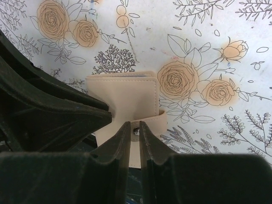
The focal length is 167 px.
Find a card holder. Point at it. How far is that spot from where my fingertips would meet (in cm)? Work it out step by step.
Where the fingertips would meet: at (134, 126), depth ~ 14.9 cm
Card holder: at (123, 95), depth ~ 16.7 cm
Ahead = object depth - fingertip depth = 16.7 - 14.9 = 1.8 cm
Right of the fingertips ~ -1.1 cm
Down from the fingertips ~ -2.8 cm
Total distance = sqrt(ahead**2 + right**2 + down**2) = sqrt(1.8**2 + (-1.1)**2 + (-2.8)**2) = 3.5 cm
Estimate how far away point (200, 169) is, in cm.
3.1
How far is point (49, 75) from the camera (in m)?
0.14
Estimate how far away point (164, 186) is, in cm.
4.7
